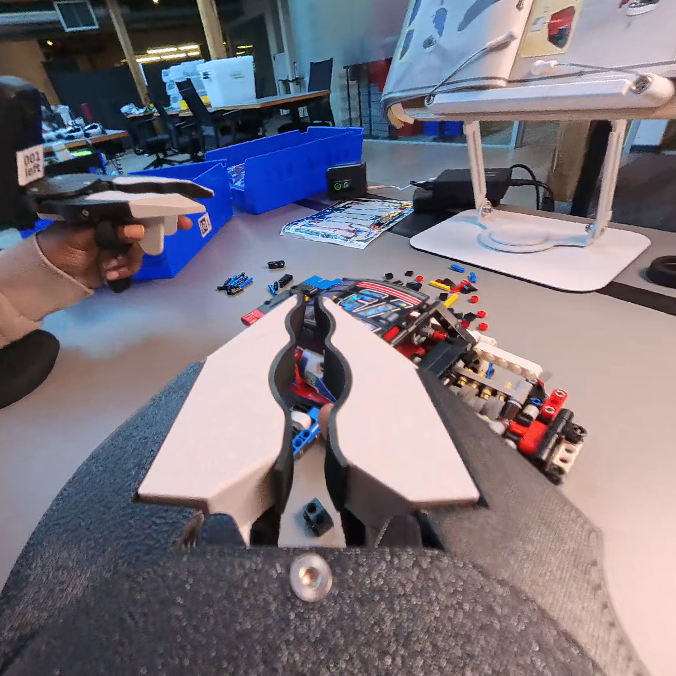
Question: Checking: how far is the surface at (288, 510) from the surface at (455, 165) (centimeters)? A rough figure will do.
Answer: about 375 centimeters

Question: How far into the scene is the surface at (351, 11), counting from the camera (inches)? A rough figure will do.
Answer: about 175 inches

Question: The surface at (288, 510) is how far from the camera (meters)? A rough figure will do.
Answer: about 0.21 meters

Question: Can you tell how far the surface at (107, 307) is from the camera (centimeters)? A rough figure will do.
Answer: about 44 centimeters

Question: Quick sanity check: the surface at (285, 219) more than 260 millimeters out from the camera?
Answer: yep

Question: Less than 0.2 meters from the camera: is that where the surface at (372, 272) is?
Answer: nope

